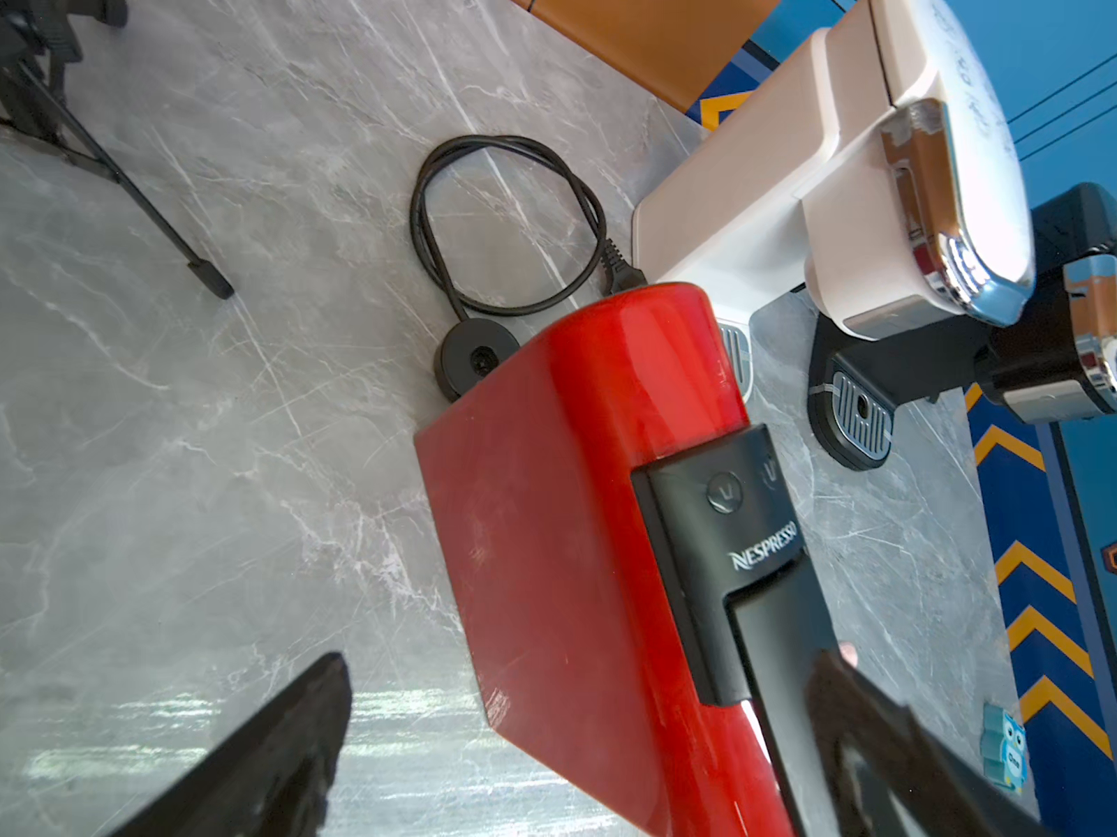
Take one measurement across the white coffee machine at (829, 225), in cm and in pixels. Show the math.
True span ≈ 17.6 cm
Edges: (784, 63), (860, 337)
Span in pixels = √((860 − 784)² + (337 − 63)²) = 284 px
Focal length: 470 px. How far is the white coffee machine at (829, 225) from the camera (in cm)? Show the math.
Distance from the camera = focal length × true span / span in pixels = 470 × 17.6 / 284 = 29.1 cm
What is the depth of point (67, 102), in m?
0.252
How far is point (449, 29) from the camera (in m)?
0.391
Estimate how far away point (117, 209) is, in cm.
25.2
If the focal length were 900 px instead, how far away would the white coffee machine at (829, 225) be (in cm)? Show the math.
Distance from the camera = focal length × true span / span in pixels = 900 × 17.6 / 284 = 55.8 cm
